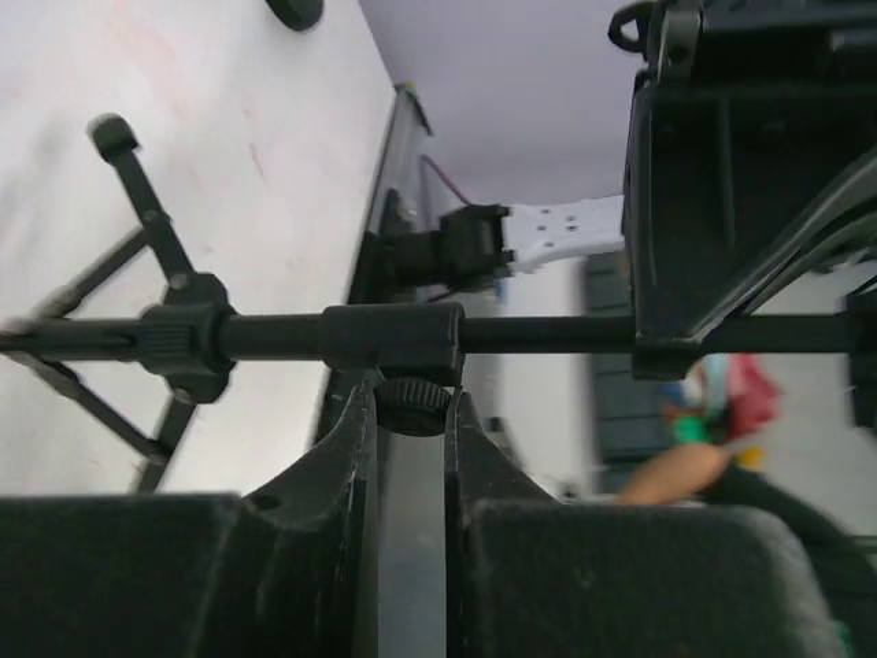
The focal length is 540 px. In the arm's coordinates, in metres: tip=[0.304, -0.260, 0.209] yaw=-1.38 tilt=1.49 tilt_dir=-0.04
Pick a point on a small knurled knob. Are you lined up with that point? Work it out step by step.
Small knurled knob: at (413, 406)
Spot straight below the gripper: left of the picture
Offset right in the picture: about -0.015 m (as if seen from straight overhead; perspective puts the point's pixel right of the landing spot)
Offset up in the picture: about -0.006 m
Picture right, in the arm's axes = (cos(yaw), sin(yaw)) = (cos(-1.38), sin(-1.38)) = (0.190, -0.982)
Picture up, in the arm's axes = (-sin(yaw), cos(yaw)) = (0.982, 0.190)
Move = offset right * picture right + offset up * picture up = -0.015 * (0.190, -0.982) + (-0.006) * (0.982, 0.190) = (-0.009, 0.014) m
Target = tip + move = (0.304, -0.260) + (-0.009, 0.014) = (0.295, -0.246) m
Length of the move = sqrt((-0.009)^2 + 0.014^2) = 0.017 m
Lined up (within 0.02 m)? 0.017 < 0.02, so yes
